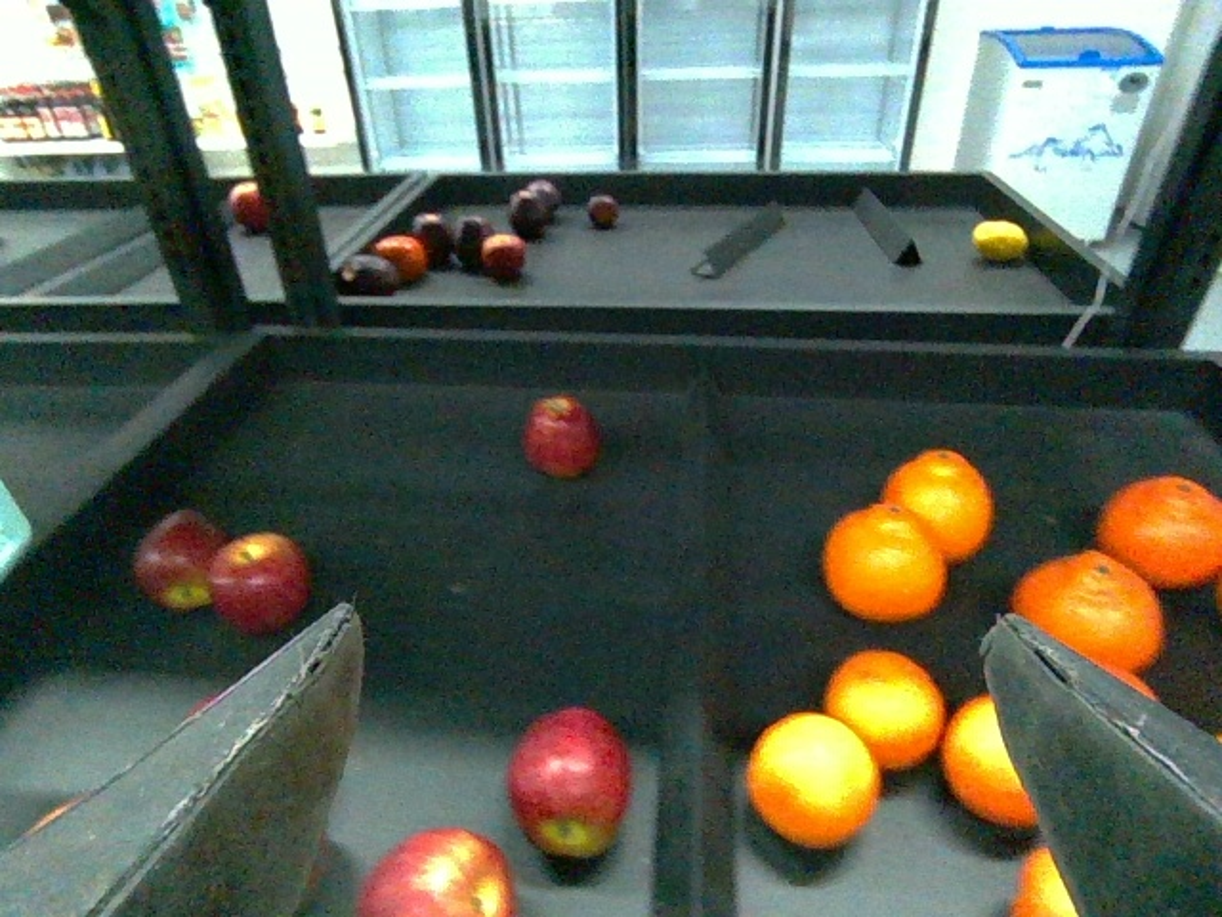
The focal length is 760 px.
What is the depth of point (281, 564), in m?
0.638
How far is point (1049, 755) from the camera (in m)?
0.087
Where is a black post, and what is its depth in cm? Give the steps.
Pixel: (121, 33)
Opposite edges: (133, 172), (197, 148)
Apparent size = √((197 − 133)² + (172 − 148)²) = 68 px
True size ≈ 8.1 cm
Distance from the camera = focal length × true size ÷ apparent size = 760 × 8.1 ÷ 68 = 90.5 cm
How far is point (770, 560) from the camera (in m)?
0.710
